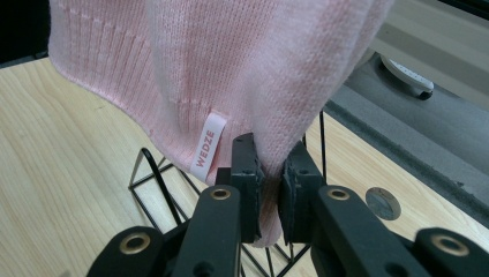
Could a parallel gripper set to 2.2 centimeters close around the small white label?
yes
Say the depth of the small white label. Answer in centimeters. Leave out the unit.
14.0
